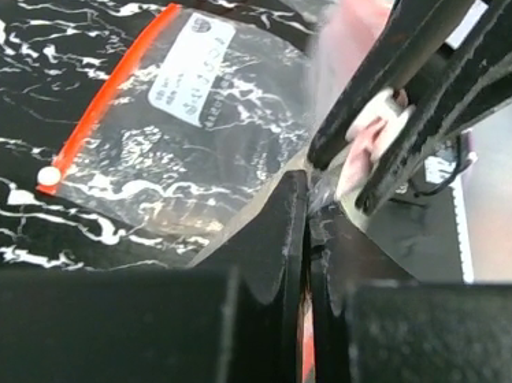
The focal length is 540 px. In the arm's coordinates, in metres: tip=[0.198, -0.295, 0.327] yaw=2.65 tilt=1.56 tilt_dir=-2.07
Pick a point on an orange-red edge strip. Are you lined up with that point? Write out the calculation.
Orange-red edge strip: pixel (112, 89)
Spot straight below the gripper: (308, 187)
Error right in the image ~ -0.099 m
Error up in the image ~ 0.269 m
Image right, in the arm's axes = (cos(yaw), sin(yaw)) = (cos(2.65), sin(2.65)) = (-0.882, 0.472)
Image up, in the arm's axes = (-sin(yaw), cos(yaw)) = (-0.472, -0.882)
Move = error right * image right + error up * image up = -0.099 * (-0.882, 0.472) + 0.269 * (-0.472, -0.882) = (-0.040, -0.284) m
Target = tip + move = (0.198, -0.295) + (-0.040, -0.284) = (0.158, -0.579) m
Distance to move = sqrt((-0.040)**2 + (-0.284)**2) = 0.287 m
Lined up (within 0.02 m)? 0.287 >= 0.02, so no
